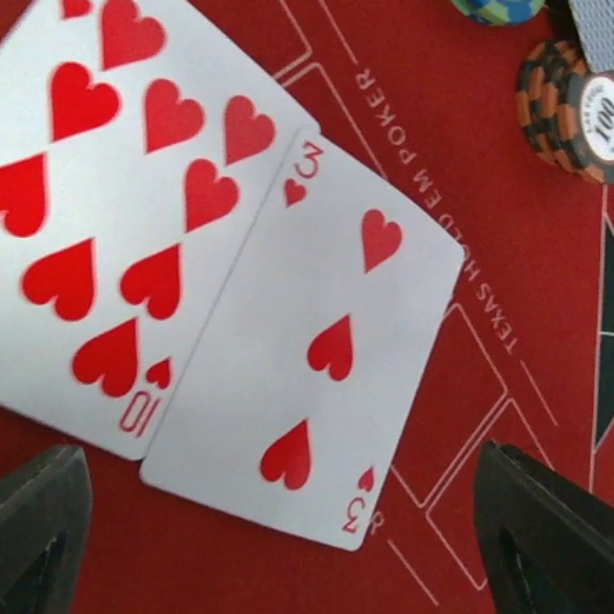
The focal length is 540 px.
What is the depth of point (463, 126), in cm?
15.2
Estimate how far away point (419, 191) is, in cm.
14.4
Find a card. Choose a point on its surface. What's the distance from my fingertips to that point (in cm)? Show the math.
Where the fingertips would meet: pixel (281, 476), depth ≈ 9.5 cm
Card: pixel (280, 430), depth ≈ 12.1 cm
Ahead = object depth - fingertip depth = 12.1 - 9.5 = 2.6 cm
Right of the fingertips ≈ 0.0 cm
Down from the fingertips ≈ -0.1 cm
Distance = sqrt(ahead^2 + right^2 + down^2) = sqrt(2.6^2 + 0.0^2 + (-0.1)^2) = 2.6 cm
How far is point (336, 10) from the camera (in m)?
0.131
